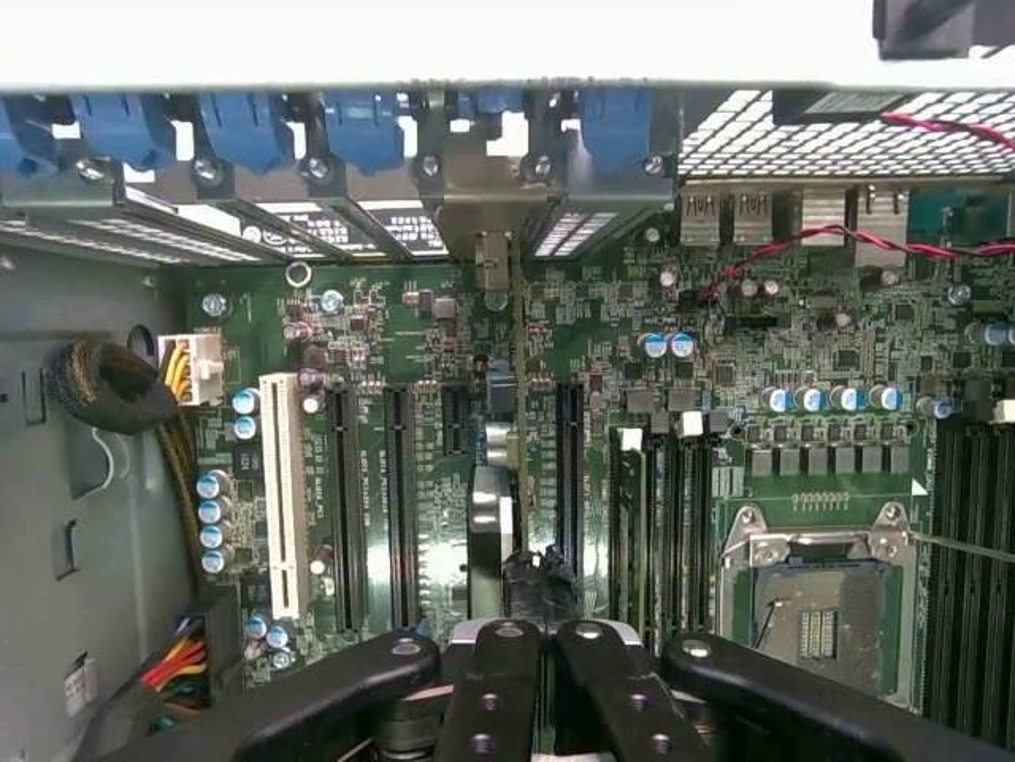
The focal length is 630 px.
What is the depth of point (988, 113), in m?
0.115
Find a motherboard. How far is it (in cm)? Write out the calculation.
Position in the image: (723, 459)
Opposite edges: (199, 437), (940, 467)
Apparent span = √((940 − 199)² + (467 − 437)²) = 742 px
Actual span ≈ 27.6 cm
Depth = focal length × actual span ÷ apparent span = 630 × 27.6 ÷ 742 = 23.4 cm
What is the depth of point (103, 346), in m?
0.170
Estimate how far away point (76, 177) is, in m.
0.111
